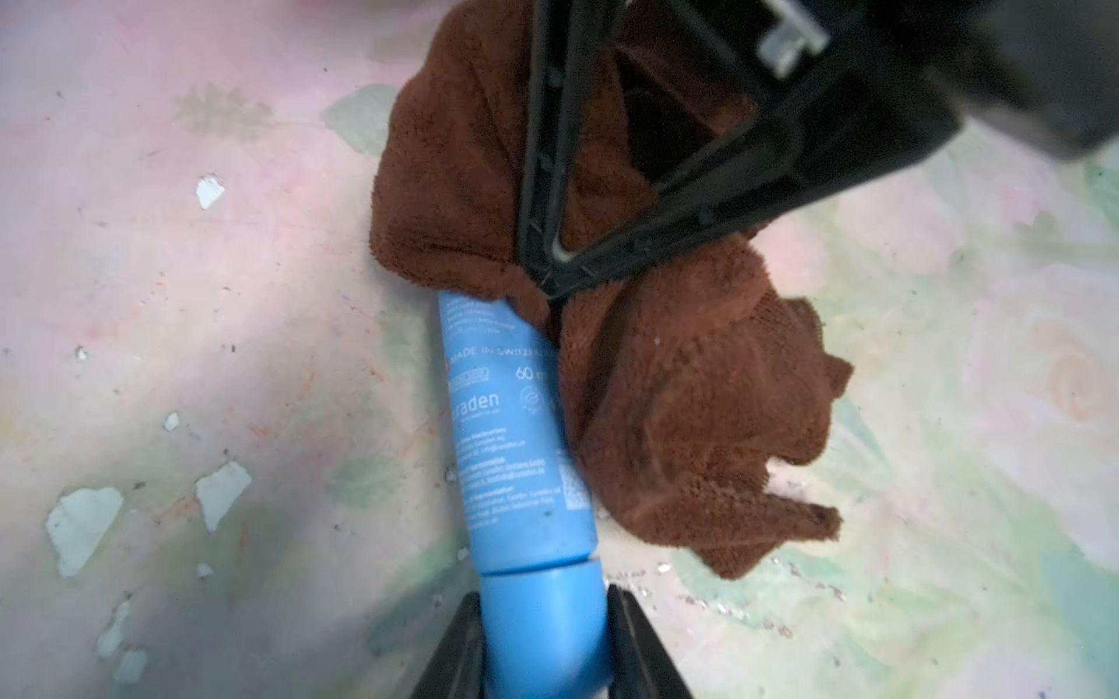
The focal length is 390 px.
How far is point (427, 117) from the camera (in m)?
0.091
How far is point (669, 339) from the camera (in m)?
0.077
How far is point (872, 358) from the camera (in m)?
0.124
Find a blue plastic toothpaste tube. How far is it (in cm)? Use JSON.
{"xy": [526, 498], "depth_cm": 8.1}
